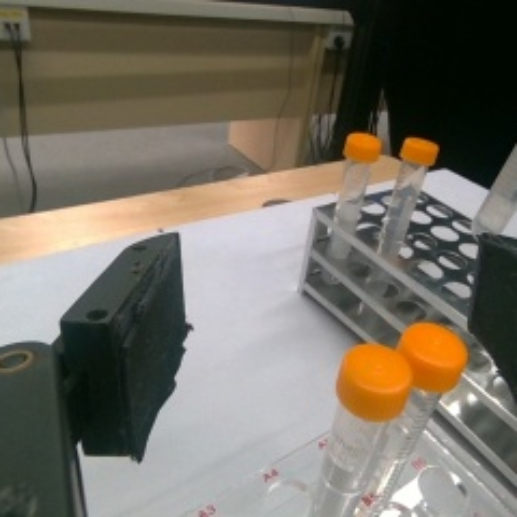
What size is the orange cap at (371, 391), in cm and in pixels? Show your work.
Physical size ≈ 2.2 cm
Edges: (365, 419), (383, 346)
Size in the image = √((383 − 365)² + (419 − 346)²) = 75 px
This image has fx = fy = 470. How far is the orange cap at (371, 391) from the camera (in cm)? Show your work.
Distance = focal length × physical size / size in the image = 470 × 2.2 / 75 = 13.8 cm
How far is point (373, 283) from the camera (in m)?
0.293
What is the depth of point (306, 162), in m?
1.931
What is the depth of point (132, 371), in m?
0.072
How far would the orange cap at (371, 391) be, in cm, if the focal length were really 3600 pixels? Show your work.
Distance = focal length × physical size / size in the image = 3600 × 2.2 / 75 = 105.6 cm
